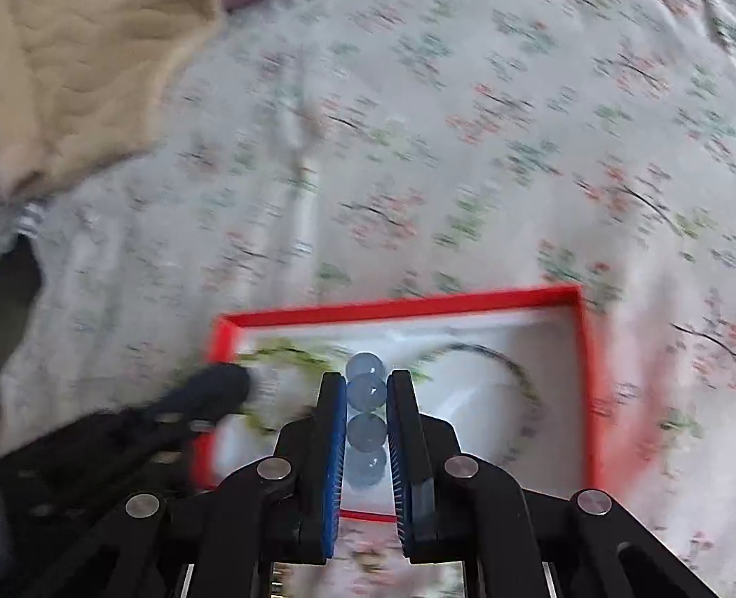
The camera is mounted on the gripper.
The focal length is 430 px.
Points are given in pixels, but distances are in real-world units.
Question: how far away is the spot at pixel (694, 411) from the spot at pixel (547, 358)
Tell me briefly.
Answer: Close to 85 millimetres.

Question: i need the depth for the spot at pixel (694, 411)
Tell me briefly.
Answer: Roughly 157 millimetres from the viewpoint.

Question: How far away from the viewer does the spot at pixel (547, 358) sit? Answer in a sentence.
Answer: The camera is 169 millimetres from the spot at pixel (547, 358).

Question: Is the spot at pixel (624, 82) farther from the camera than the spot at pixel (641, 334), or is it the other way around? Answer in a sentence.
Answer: The spot at pixel (624, 82) sits farther back.

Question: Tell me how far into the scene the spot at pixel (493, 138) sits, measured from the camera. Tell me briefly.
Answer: Approximately 267 millimetres.

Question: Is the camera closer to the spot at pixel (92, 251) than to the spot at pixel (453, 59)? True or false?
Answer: False

